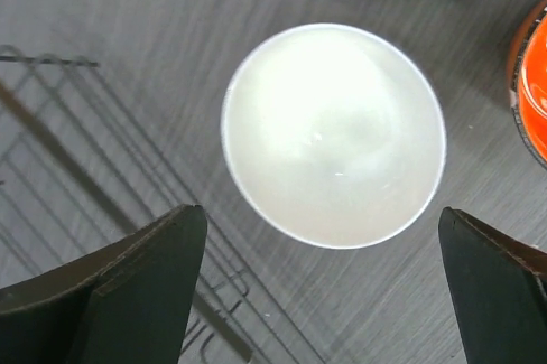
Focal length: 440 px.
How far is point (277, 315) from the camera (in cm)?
34.9
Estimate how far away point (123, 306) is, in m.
0.09
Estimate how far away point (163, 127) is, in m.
0.33
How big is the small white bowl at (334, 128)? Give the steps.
Real size ≈ 11.6 cm
Opposite edges: (333, 24), (333, 248)
Apparent size = 248 - 24 = 224 px
